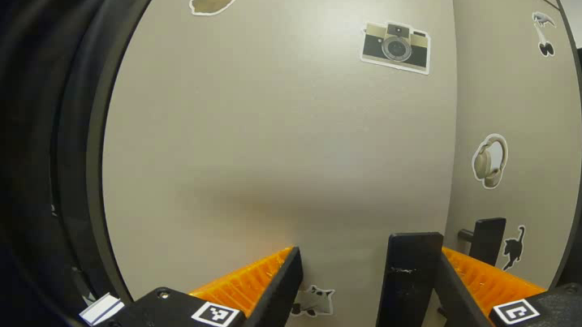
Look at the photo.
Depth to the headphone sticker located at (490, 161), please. 170 mm.
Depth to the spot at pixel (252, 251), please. 146 mm.
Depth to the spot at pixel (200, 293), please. 93 mm.
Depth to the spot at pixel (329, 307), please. 145 mm.
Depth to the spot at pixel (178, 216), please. 149 mm.
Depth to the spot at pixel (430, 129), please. 135 mm.
